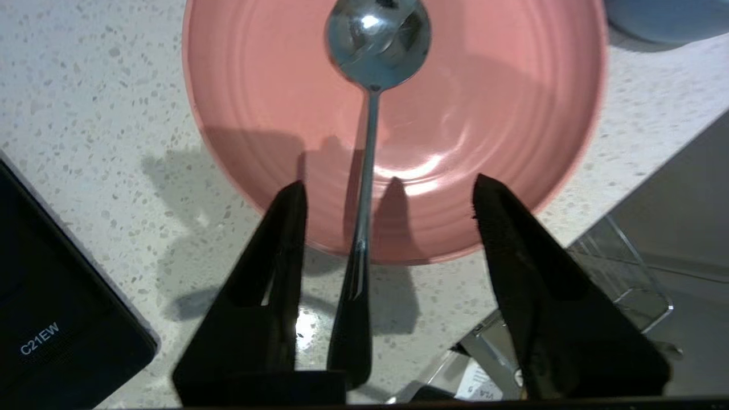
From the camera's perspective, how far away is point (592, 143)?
0.20 m

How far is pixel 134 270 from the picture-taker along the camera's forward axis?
18.9 cm

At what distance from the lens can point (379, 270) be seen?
19.5 cm

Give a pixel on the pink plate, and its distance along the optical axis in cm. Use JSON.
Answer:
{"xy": [501, 113], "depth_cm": 19.1}

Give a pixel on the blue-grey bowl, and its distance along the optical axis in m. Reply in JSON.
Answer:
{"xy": [655, 20], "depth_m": 0.180}

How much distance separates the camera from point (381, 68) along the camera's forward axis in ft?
0.61

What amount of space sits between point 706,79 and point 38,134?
349 mm

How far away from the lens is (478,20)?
0.621ft

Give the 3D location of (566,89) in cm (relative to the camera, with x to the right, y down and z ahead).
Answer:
(9.9, -6.0, 18.2)

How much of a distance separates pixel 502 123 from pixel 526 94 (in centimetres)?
1.9

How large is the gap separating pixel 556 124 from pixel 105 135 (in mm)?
227

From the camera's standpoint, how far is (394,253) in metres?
0.17

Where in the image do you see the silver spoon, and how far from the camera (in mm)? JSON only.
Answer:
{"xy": [367, 171], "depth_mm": 178}

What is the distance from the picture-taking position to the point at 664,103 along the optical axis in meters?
0.20

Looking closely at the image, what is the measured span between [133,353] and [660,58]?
312 mm

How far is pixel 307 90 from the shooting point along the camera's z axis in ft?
0.61

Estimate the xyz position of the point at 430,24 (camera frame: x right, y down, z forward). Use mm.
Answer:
(32, -93, 185)
